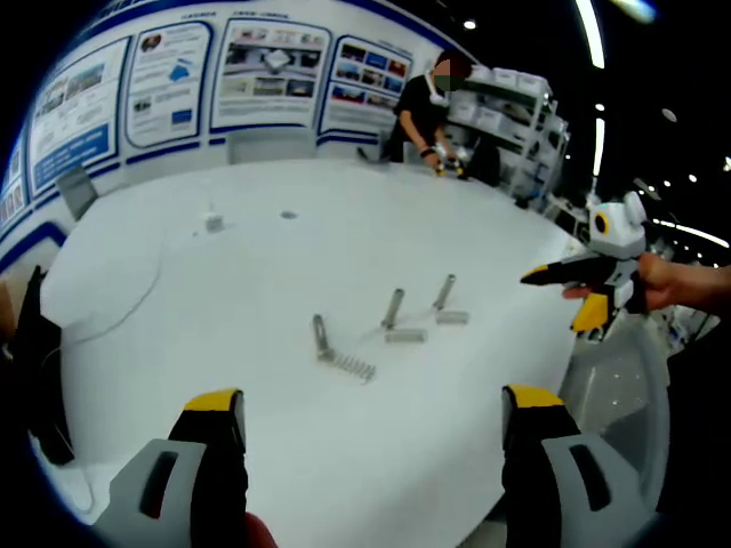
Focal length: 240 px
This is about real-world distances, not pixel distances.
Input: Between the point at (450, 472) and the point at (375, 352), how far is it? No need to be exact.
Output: Approximately 162 mm
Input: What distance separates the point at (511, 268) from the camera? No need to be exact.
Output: Approximately 526 mm
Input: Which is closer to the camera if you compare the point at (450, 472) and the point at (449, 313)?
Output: The point at (450, 472)
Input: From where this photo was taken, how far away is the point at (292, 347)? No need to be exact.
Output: Approximately 254 mm
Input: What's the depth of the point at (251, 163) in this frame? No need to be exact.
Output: Approximately 839 mm
